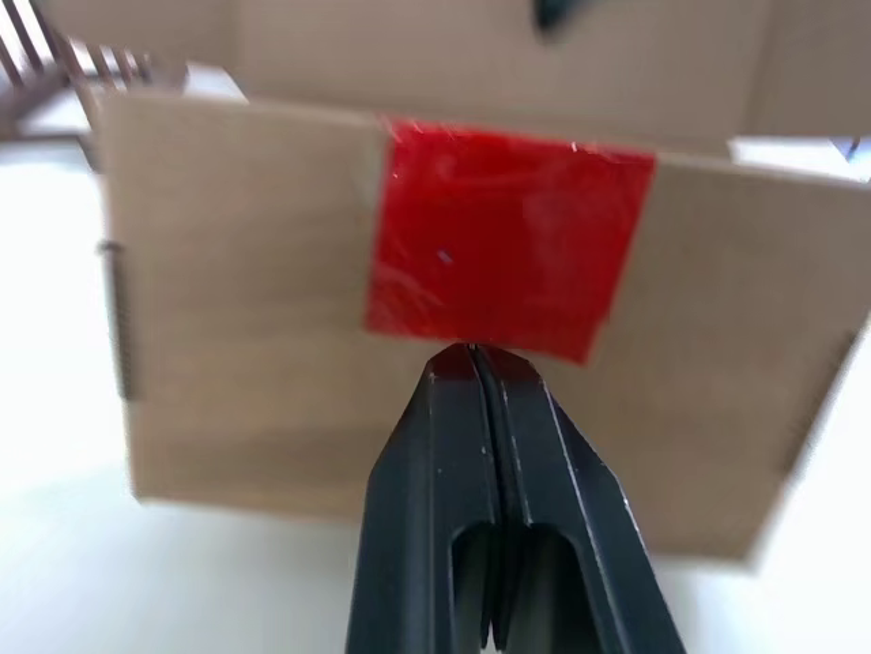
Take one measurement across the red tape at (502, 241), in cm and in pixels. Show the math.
Real size ≈ 4.3 cm
Edges: (377, 222), (626, 260)
Size in the image = √((626 − 377)² + (260 − 222)²) = 252 px
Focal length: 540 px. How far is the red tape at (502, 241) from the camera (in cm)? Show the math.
Distance = focal length × real size ÷ size in the image = 540 × 4.3 ÷ 252 = 9.2 cm
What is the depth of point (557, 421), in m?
0.07
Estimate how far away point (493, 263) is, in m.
0.09
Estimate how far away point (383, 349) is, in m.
0.10
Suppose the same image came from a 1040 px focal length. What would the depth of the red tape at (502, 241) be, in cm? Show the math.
Distance = focal length × real size ÷ size in the image = 1040 × 4.3 ÷ 252 = 17.7 cm
